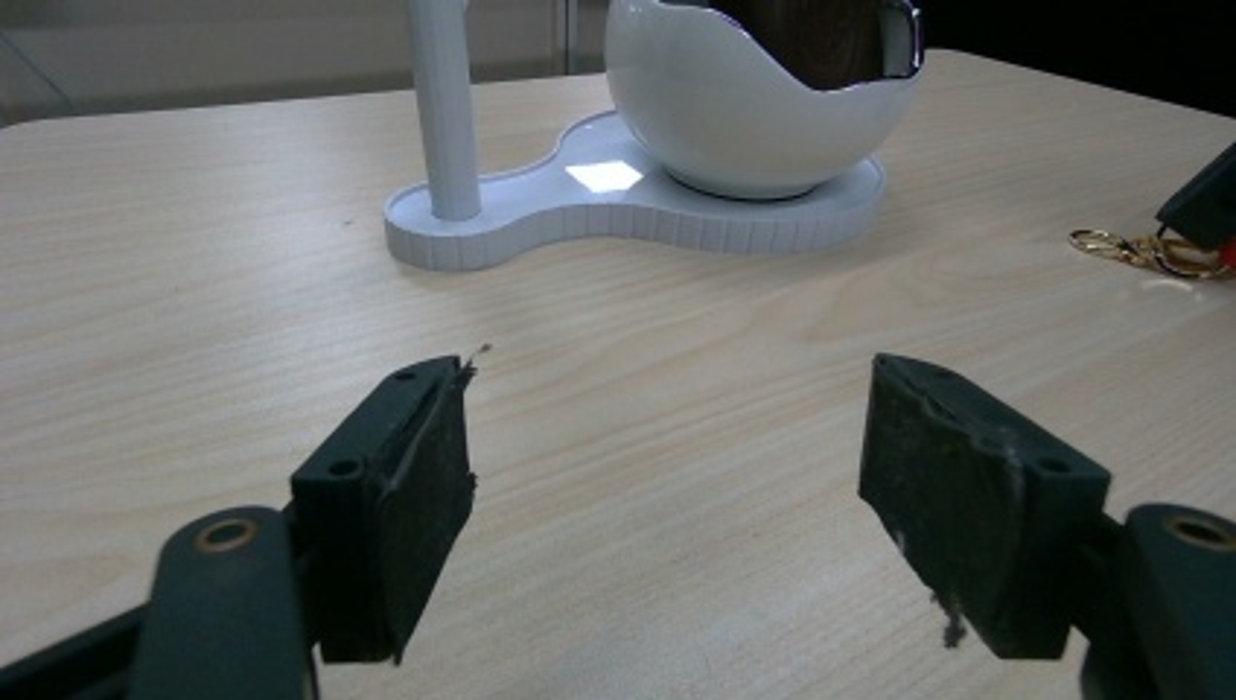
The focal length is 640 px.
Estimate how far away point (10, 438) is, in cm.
16.8
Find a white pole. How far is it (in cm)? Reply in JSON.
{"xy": [453, 156], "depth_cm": 24.2}
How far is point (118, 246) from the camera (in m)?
0.252
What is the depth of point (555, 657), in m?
0.130
